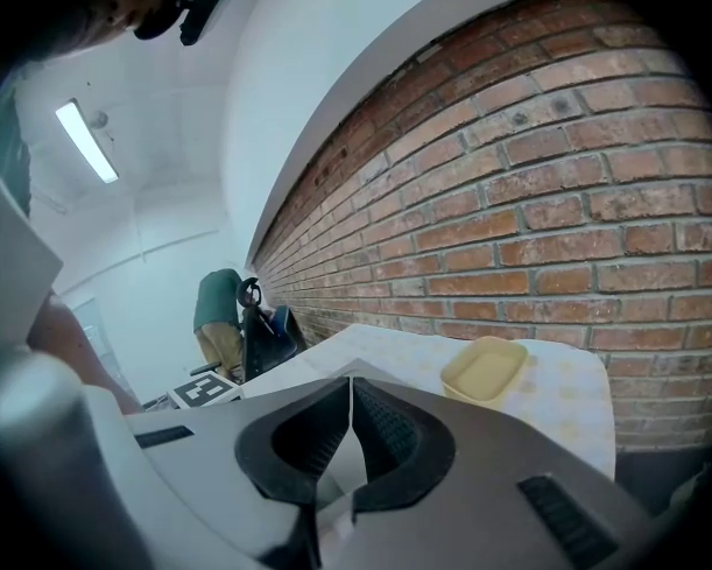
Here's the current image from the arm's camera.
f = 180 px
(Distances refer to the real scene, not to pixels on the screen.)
distance from the point at (x=240, y=170) to the point at (x=365, y=340) is roughly 143 cm
The point at (x=212, y=336) has a depth from the camera of 120 cm.
The point at (x=240, y=170) is at a depth of 104 cm.
In this image, the depth of the point at (x=224, y=209) is roughly 230 cm.
The estimated depth of the point at (x=365, y=340) from the camera is 59 cm.
The distance from the point at (x=305, y=286) to the point at (x=389, y=297) is 66 cm.
The straight-line distance between the point at (x=224, y=209) and the point at (x=212, y=336) is 217 cm.
From where the picture was taken, the point at (x=389, y=297) is about 56 cm away.
